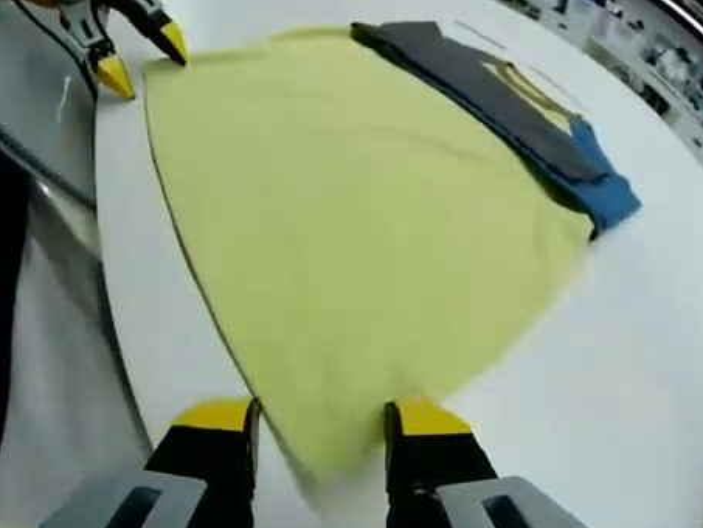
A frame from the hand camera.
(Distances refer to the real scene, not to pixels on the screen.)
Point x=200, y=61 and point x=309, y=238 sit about 24.2cm from each other.
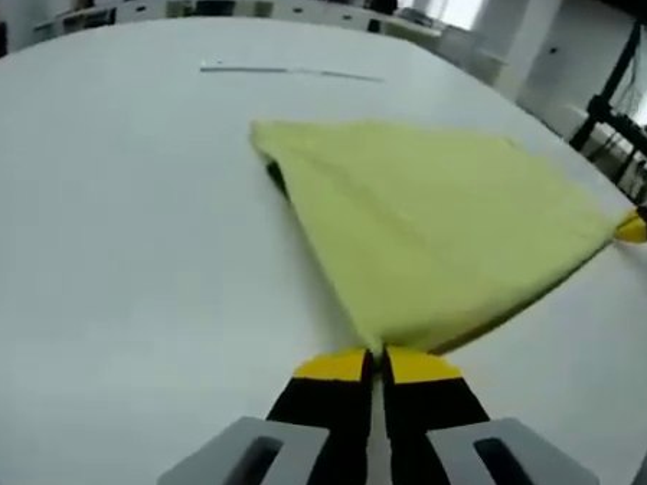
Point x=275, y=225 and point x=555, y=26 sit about 552.2cm from each other.
